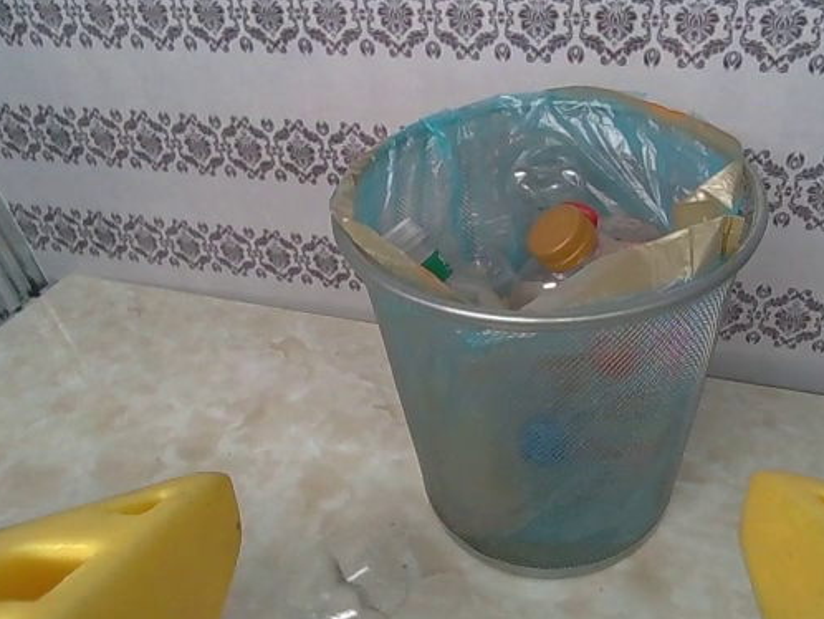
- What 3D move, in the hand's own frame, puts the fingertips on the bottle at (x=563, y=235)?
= right 1.8 inches; down 3.2 inches; forward 11.1 inches
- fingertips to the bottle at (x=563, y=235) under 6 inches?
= no
